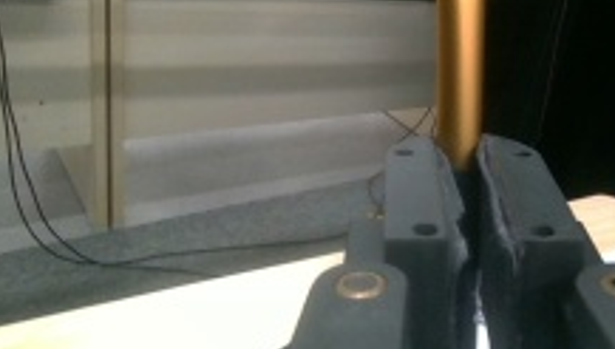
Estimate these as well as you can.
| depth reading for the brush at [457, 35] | 0.10 metres |
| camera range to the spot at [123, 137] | 1.52 metres |
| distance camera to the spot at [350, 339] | 0.06 metres |
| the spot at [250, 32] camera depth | 1.55 metres |
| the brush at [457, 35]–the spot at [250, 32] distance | 1.50 metres |
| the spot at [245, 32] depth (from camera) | 1.54 metres |
